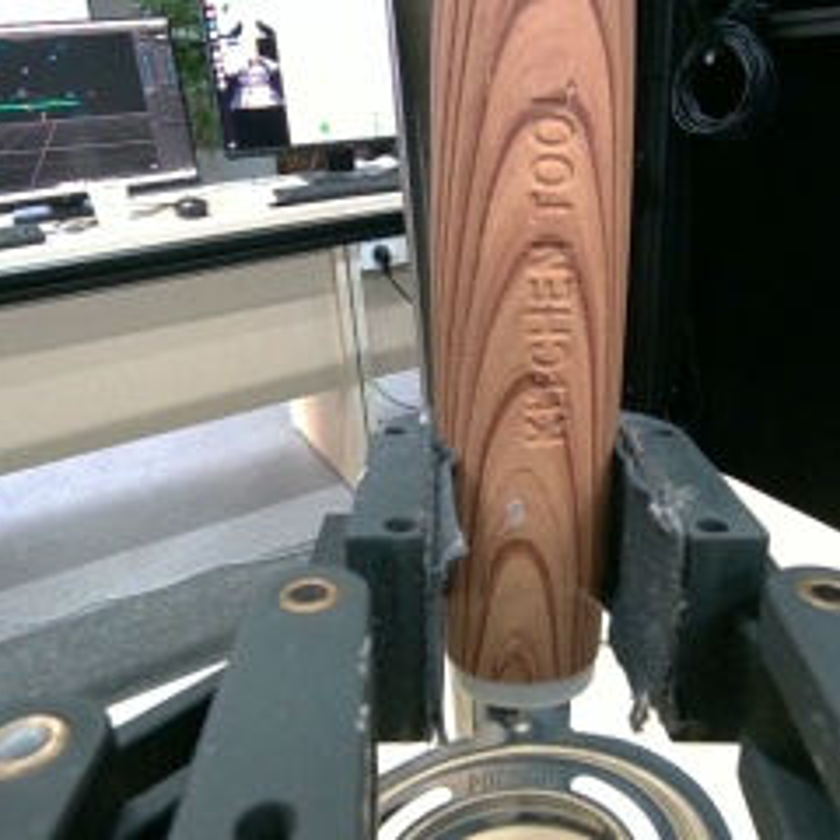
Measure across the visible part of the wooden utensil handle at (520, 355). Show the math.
Real size ≈ 2.4 cm
Edges: (432, 355), (621, 355)
Apparent size = 621 - 432 = 189 px
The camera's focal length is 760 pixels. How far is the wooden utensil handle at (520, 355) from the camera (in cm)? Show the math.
Depth = focal length · real size / apparent size = 760 · 2.4 / 189 = 9.7 cm
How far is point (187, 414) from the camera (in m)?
1.959
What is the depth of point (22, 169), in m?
2.077
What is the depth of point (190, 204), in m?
1.949
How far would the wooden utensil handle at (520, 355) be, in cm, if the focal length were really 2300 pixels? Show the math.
Depth = focal length · real size / apparent size = 2300 · 2.4 / 189 = 29.2 cm
